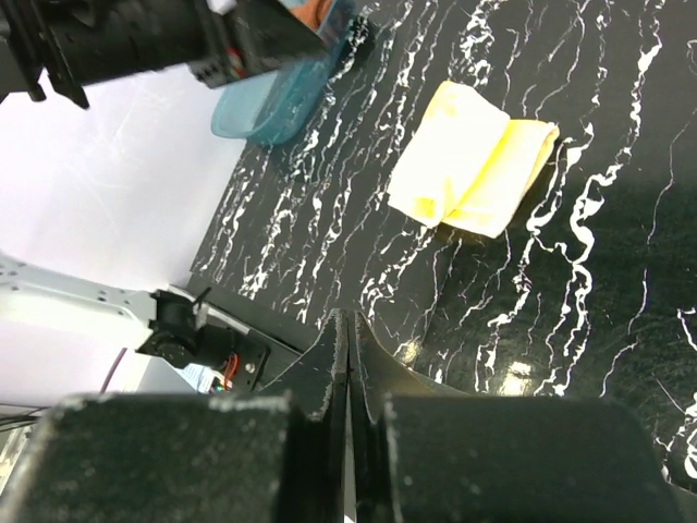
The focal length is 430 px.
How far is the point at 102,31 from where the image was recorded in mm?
301

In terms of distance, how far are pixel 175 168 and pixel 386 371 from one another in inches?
34.61

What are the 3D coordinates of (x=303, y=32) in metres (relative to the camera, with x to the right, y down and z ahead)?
(-0.043, -0.203, 0.368)

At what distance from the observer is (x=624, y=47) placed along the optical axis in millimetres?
420

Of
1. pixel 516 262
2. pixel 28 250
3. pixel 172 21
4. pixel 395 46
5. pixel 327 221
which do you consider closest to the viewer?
pixel 172 21

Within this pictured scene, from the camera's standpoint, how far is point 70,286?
0.49 metres

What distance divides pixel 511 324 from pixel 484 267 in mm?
67

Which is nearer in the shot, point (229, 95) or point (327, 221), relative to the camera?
point (327, 221)

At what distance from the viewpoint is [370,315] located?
51.2 cm

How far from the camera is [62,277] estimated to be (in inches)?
19.52

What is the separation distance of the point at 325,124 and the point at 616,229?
50.1 cm

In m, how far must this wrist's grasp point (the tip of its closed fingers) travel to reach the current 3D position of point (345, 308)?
0.40

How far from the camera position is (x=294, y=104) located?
752 mm

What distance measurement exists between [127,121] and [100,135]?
55 millimetres

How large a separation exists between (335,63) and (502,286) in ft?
1.84

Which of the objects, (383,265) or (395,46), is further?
(395,46)

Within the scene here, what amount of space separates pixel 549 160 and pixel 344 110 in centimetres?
37.9

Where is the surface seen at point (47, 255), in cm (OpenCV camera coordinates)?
(-54.1, -1.9, 74.7)

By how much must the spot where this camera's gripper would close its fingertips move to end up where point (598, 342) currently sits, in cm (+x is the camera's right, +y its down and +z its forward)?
(20.2, 4.3, 19.6)

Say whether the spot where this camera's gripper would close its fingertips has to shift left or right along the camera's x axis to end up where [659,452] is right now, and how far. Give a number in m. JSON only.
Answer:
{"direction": "right", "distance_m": 0.024}

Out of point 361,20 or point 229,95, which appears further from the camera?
point 229,95

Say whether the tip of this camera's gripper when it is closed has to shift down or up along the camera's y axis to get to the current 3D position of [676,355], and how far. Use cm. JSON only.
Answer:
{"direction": "down", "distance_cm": 4.6}

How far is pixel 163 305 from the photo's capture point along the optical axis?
57.0 cm

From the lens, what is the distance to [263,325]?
0.65 metres

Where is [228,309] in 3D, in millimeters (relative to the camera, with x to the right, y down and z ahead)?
(-213, 74, 726)

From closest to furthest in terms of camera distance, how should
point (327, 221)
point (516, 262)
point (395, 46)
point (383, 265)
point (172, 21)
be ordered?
point (172, 21)
point (516, 262)
point (383, 265)
point (327, 221)
point (395, 46)

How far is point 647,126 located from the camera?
0.38 m
